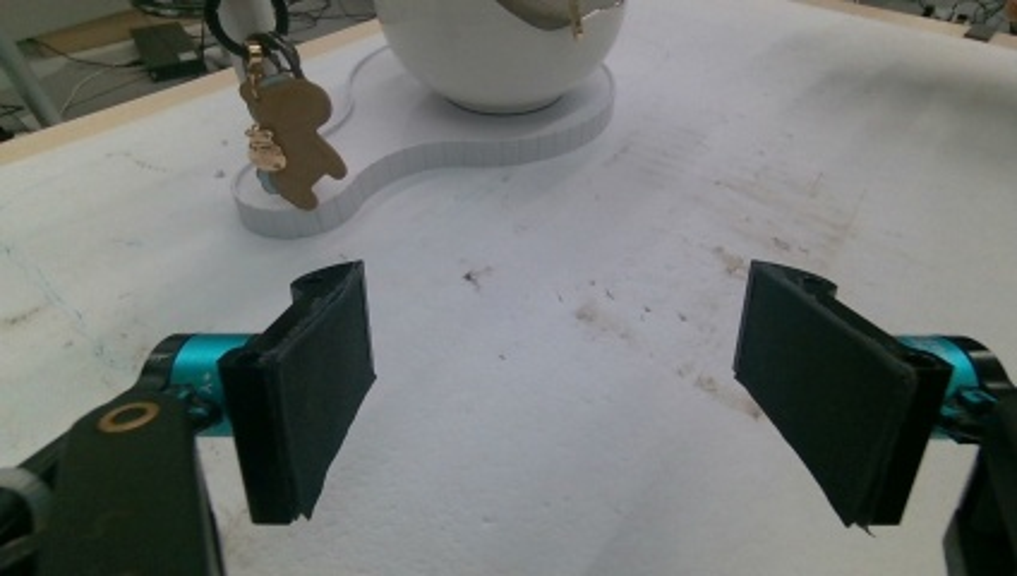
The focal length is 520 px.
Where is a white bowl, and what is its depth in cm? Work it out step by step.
Location: (502, 66)
Endpoints: (396, 56), (603, 56)
Apparent span = 603 - 396 = 207 px
Real span: about 10.8 cm
Depth = focal length * real span / apparent span = 520 * 10.8 / 207 = 27.1 cm
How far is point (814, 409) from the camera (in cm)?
8.4
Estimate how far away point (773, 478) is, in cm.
16.2
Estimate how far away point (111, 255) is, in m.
0.227
